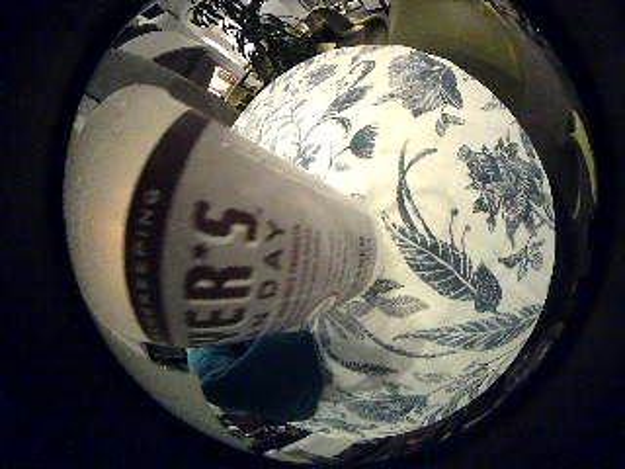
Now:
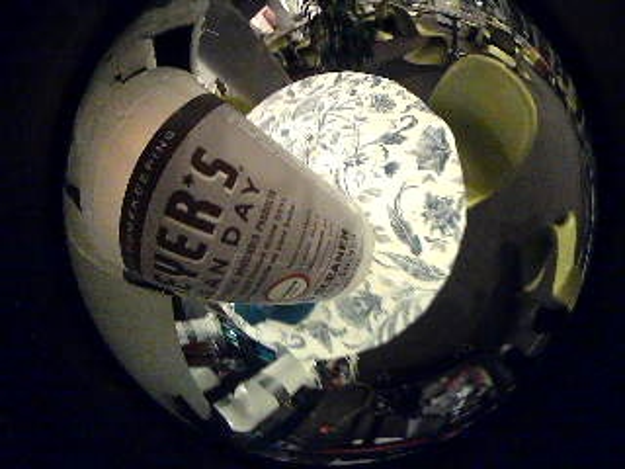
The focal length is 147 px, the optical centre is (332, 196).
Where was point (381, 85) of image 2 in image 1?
[316, 60]
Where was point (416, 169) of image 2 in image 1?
[411, 117]
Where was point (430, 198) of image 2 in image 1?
[472, 158]
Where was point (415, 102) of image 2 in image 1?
[361, 49]
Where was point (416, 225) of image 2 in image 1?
[475, 240]
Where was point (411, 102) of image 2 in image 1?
[356, 52]
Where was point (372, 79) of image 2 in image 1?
[304, 64]
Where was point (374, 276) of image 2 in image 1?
[402, 375]
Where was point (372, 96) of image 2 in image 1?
[306, 76]
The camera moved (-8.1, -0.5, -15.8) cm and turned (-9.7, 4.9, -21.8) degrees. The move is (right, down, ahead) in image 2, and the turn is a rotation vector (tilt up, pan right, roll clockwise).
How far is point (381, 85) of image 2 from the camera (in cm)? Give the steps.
In image 1: (316, 60)
Lens distortion: too large to triangulate
Depth ≈ 36.0 cm
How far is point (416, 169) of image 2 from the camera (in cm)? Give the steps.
In image 1: (411, 117)
Lens distortion: too large to triangulate
Depth ≈ 26.7 cm
